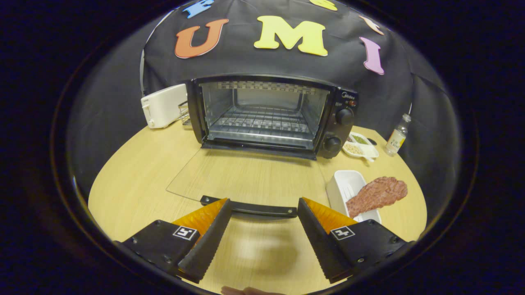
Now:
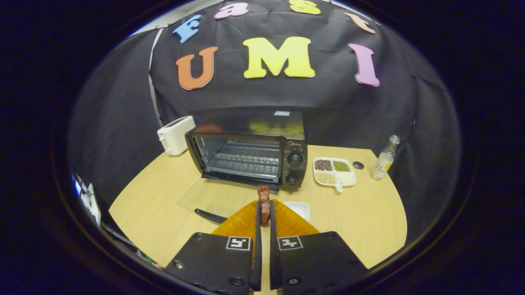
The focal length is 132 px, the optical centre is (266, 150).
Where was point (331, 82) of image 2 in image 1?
[341, 63]
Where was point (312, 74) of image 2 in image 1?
[325, 54]
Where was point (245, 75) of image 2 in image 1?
[255, 45]
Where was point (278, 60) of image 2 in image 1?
[292, 37]
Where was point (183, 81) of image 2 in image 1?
[181, 50]
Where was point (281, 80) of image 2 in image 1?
[293, 55]
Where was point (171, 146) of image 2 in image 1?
[156, 115]
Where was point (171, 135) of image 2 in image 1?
[158, 101]
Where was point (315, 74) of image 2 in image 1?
[328, 54]
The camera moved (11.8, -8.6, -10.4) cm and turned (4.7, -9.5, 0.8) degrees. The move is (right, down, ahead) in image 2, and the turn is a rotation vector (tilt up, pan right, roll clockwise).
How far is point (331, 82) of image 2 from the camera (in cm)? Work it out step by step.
In image 1: (341, 63)
Lens distortion: too large to triangulate
Depth ≈ 50.2 cm
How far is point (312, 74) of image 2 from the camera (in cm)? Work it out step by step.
In image 1: (325, 54)
Lens distortion: too large to triangulate
Depth ≈ 50.6 cm
